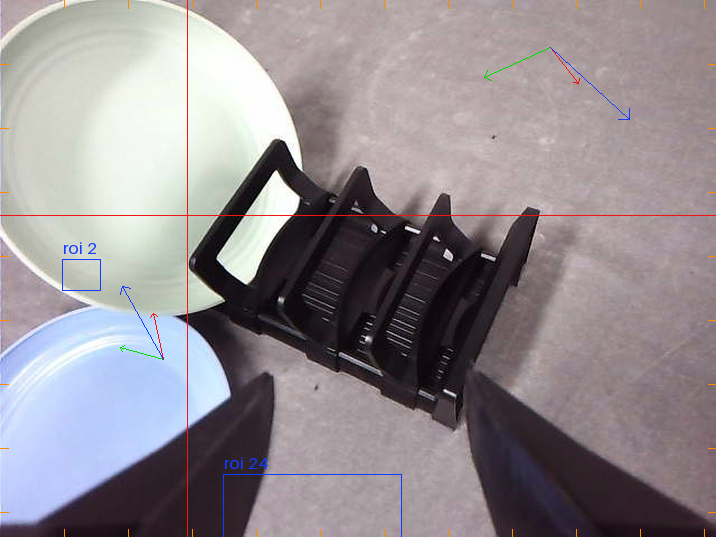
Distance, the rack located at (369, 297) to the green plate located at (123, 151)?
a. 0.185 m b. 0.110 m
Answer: a
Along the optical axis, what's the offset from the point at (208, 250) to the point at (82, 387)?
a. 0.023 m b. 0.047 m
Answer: b
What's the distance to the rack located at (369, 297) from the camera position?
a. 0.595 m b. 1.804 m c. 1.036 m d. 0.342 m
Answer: d
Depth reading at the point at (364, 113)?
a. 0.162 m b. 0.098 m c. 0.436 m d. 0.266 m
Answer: c
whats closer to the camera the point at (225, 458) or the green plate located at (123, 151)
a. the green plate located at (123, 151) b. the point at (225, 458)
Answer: b
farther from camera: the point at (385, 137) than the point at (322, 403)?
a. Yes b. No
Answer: a
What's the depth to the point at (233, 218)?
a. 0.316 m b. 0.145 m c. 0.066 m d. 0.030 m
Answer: a
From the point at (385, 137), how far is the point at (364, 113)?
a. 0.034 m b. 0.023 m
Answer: a
